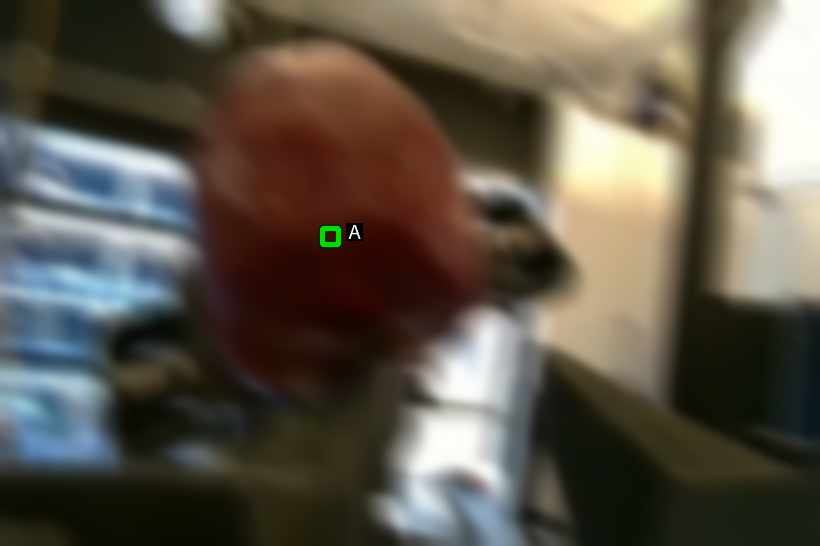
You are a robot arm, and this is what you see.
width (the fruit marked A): 5.8 centimeters.
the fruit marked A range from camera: 9.1 centimeters.
